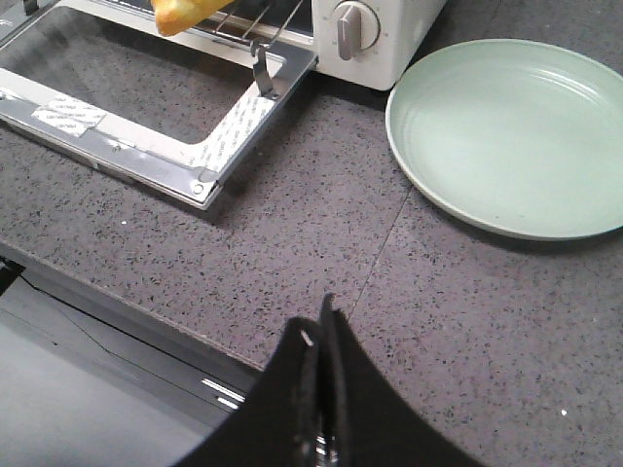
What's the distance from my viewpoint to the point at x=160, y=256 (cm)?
Looks like 32.8 cm.
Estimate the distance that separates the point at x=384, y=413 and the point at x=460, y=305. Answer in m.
I get 0.242 m.
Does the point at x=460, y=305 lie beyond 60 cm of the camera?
no
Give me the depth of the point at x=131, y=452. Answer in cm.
Looks like 92.8 cm.
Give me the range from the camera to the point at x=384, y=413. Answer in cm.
7.3 cm, roughly.
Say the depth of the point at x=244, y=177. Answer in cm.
About 36.5 cm.
